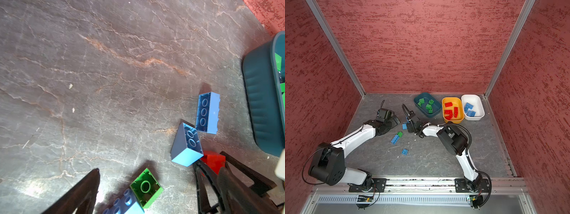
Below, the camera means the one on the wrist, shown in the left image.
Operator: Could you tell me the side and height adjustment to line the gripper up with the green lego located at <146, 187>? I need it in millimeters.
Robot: left: 16, down: 79
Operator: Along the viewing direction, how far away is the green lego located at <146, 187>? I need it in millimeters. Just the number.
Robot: 165
